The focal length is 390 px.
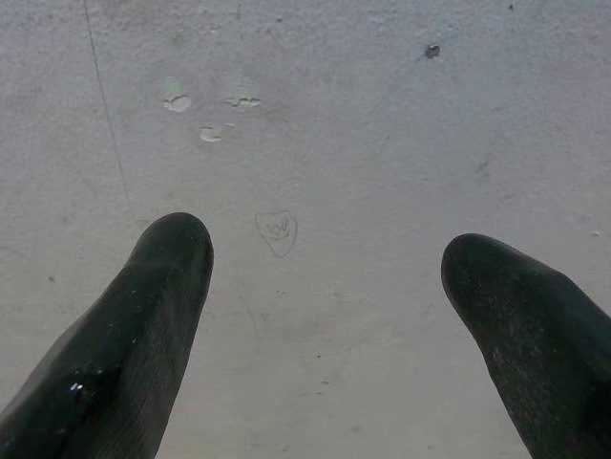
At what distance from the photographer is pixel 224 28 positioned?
0.646 feet

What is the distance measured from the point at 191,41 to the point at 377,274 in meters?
0.194

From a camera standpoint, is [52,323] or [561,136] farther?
[52,323]

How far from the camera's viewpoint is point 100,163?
0.240 metres

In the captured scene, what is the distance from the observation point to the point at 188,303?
0.082 metres

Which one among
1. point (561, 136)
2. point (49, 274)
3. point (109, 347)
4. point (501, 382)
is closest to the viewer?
point (109, 347)

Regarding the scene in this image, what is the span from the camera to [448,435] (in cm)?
41.2

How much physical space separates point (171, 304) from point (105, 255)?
0.242 m

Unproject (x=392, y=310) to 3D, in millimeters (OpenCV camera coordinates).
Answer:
(68, 65, 309)

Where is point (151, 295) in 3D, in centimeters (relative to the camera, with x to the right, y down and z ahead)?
(-2.7, 1.2, 6.7)

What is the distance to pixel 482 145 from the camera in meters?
0.231

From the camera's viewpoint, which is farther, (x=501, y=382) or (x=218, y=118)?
(x=218, y=118)

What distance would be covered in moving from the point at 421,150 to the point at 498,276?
0.165 metres

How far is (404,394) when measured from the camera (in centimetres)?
37.2

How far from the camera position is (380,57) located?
20.4cm

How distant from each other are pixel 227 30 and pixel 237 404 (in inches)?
13.19

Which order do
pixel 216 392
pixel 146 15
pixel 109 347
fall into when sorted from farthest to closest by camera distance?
pixel 216 392, pixel 146 15, pixel 109 347

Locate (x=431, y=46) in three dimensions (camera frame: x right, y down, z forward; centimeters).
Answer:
(6.4, -9.5, 20.1)

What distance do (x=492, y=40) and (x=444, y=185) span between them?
8.5 cm

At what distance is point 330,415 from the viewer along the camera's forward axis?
393 millimetres

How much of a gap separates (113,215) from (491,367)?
25.0cm

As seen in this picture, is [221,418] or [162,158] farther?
[221,418]

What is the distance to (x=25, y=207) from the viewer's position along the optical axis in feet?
0.847
